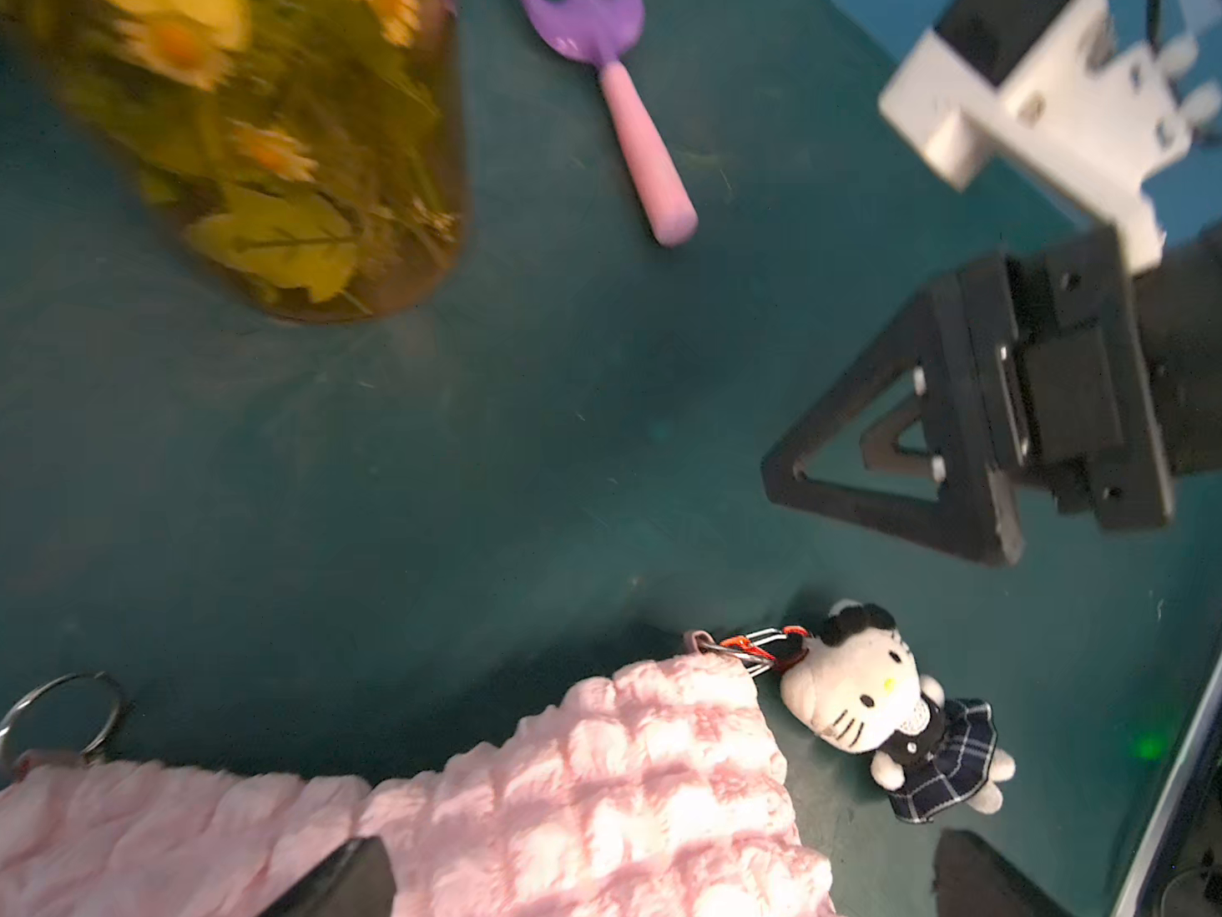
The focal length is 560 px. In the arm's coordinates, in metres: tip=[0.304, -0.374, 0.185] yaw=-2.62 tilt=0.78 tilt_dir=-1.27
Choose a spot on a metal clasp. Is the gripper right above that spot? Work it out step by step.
Metal clasp: at (767, 652)
Going straight down, the gripper lands at: (605, 770)
Gap right in the image ≈ 0.087 m
Gap up in the image ≈ 0.040 m
Image right, in the arm's axes = (cos(yaw), sin(yaw)) = (cos(-2.62), sin(-2.62)) = (-0.867, -0.498)
Image up, in the arm's axes = (-sin(yaw), cos(yaw)) = (0.498, -0.867)
Move = gap right × image right + gap up × image up = 0.087 × (-0.867, -0.498) + 0.040 × (0.498, -0.867) = (-0.056, -0.078) m
New position = tip + move = (0.304, -0.374) + (-0.056, -0.078) = (0.248, -0.452) m
Distance to move = √((-0.056)² + (-0.078)²) = 0.096 m
Lined up (within 0.02 m)? 0.096 ≥ 0.02, so no
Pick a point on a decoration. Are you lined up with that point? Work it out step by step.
Decoration: at (888, 711)
Going straight down, the gripper lands at: (605, 770)
Gap right in the image ≈ 0.128 m
Gap up in the image ≈ 0.014 m
Image right, in the arm's axes = (cos(yaw), sin(yaw)) = (cos(-2.62), sin(-2.62)) = (-0.867, -0.498)
Image up, in the arm's axes = (-sin(yaw), cos(yaw)) = (0.498, -0.867)
Move = gap right × image right + gap up × image up = 0.128 × (-0.867, -0.498) + 0.014 × (0.498, -0.867) = (-0.104, -0.076) m
New position = tip + move = (0.304, -0.374) + (-0.104, -0.076) = (0.200, -0.450) m
Distance to move = √((-0.104)² + (-0.076)²) = 0.129 m
Lined up (within 0.02 m)? 0.129 ≥ 0.02, so no
